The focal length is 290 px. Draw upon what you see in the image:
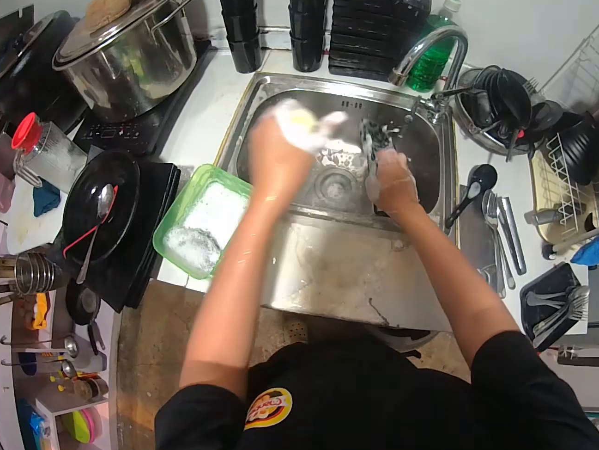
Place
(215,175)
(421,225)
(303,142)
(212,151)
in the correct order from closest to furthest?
1. (303,142)
2. (421,225)
3. (215,175)
4. (212,151)

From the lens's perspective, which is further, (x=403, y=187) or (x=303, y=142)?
(x=403, y=187)

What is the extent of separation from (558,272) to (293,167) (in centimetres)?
58.9

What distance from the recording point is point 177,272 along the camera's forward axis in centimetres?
45.9

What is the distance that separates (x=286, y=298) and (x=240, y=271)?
0.168 metres

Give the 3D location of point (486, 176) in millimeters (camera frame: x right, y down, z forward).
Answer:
(355, -99, 458)

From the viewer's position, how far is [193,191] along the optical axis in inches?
17.85

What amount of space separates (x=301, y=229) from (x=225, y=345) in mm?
242

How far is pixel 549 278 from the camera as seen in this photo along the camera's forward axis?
0.414m

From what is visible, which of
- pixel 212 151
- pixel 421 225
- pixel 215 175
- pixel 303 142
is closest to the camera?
pixel 303 142

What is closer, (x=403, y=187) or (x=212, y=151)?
(x=403, y=187)

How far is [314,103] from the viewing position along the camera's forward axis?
81.5 cm

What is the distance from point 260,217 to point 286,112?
0.115 meters

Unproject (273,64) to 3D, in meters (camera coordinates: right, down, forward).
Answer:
(-0.073, -0.386, 0.609)

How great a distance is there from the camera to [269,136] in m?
0.291

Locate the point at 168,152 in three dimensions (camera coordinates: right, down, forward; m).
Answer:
(-0.277, -0.151, 0.537)

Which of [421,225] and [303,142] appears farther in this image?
[421,225]

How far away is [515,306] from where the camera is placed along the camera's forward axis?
414mm

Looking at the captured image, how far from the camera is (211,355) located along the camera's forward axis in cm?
27.9

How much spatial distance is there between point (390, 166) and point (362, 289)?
0.211 meters

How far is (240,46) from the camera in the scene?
53.2cm

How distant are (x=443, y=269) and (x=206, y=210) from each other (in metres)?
0.385

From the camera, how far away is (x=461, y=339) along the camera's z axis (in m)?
0.294
